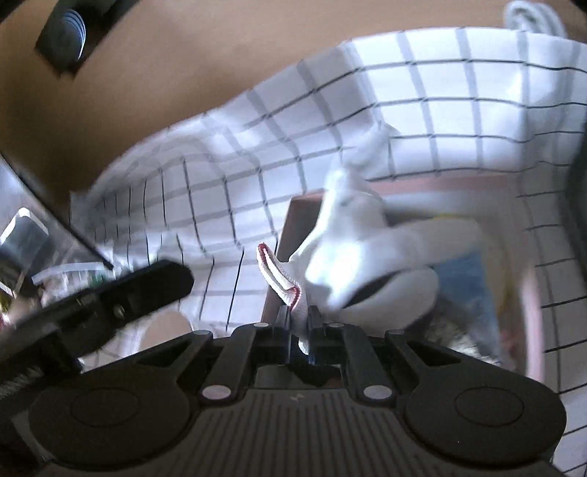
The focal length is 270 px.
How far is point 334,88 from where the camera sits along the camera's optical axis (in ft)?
0.606

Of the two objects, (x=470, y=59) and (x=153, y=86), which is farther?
(x=153, y=86)

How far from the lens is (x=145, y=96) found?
22.1cm

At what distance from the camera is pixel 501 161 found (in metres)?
0.172

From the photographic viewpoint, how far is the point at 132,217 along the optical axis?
1.181 ft

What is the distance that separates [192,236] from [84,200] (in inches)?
9.30

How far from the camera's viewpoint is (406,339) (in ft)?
0.265

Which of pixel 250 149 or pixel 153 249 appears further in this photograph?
pixel 153 249

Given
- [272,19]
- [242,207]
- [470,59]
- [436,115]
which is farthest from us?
[242,207]

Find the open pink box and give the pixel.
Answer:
(528, 294)

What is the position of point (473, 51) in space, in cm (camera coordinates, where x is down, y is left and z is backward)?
(-12.6, -11.8, -11.3)

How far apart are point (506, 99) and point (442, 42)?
0.061m

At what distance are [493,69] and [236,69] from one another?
201 mm

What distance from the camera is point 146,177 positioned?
295mm

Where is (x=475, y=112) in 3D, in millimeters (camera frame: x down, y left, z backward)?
(-101, -138, -154)

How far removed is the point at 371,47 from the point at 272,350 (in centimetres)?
20.5

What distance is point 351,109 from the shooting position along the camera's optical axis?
0.199 metres

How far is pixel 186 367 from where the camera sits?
63 millimetres
